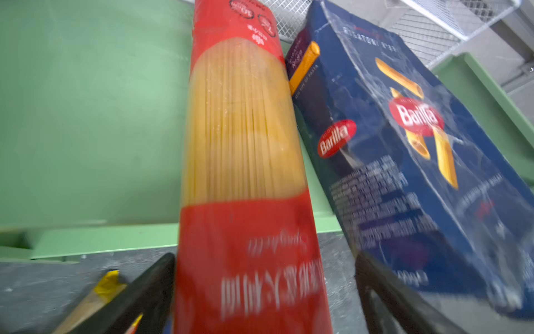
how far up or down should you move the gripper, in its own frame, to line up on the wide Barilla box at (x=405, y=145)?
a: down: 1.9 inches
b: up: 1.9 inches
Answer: b: up: 1.9 inches
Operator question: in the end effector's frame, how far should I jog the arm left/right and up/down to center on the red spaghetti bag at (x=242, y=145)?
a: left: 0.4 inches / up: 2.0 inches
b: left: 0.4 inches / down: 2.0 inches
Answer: a: left: 0.4 inches / up: 2.0 inches
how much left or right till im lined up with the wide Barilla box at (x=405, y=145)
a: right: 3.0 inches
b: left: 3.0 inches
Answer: a: right: 3.0 inches
